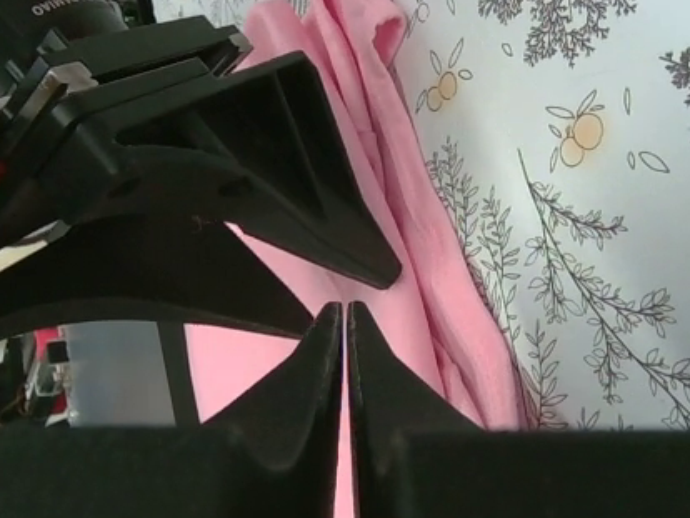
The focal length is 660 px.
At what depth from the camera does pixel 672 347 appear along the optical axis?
16.2 cm

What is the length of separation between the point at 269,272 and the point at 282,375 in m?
0.14

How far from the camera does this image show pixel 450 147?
0.23 metres

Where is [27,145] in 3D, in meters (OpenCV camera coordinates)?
(-0.063, -0.022, 0.129)

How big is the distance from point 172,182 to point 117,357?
527 mm

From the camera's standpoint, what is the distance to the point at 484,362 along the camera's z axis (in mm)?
209

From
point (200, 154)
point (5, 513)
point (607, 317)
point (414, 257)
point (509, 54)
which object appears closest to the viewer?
point (5, 513)

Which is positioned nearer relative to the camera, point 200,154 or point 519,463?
point 519,463

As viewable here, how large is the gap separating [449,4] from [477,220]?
0.08 meters

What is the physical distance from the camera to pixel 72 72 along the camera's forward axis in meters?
0.13

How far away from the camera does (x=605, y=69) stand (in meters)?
0.17

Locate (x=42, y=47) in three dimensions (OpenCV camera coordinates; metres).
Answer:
(-0.064, -0.045, 0.136)

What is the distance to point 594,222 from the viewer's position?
0.586 feet

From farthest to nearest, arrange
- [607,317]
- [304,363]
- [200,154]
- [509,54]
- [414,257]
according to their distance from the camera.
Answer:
[414,257], [509,54], [607,317], [200,154], [304,363]

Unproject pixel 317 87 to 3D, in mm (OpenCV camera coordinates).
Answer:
(-9, -54, 204)

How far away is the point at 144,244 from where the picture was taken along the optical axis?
8.02 inches

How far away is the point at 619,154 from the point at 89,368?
0.69m

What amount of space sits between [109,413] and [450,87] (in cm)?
56.0

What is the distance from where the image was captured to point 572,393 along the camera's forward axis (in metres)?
0.19

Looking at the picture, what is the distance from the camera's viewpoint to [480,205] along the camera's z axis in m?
0.21

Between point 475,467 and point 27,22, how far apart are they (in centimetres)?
16.2

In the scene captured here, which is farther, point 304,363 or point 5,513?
point 304,363

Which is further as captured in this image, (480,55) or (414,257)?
(414,257)
